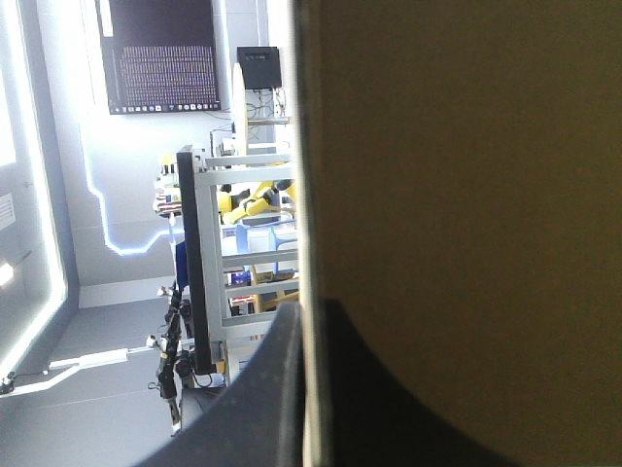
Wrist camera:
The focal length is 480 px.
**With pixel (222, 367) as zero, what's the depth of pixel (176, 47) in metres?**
About 4.07 m

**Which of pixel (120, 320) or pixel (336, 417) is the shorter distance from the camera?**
Pixel (336, 417)

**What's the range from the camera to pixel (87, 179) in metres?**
About 6.23 m

